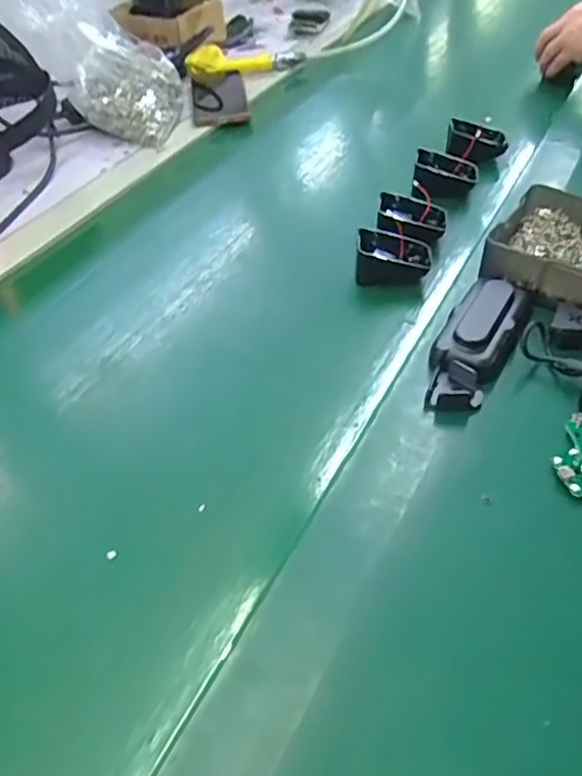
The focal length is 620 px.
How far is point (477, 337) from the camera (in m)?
0.46
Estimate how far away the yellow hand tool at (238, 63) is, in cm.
93.5
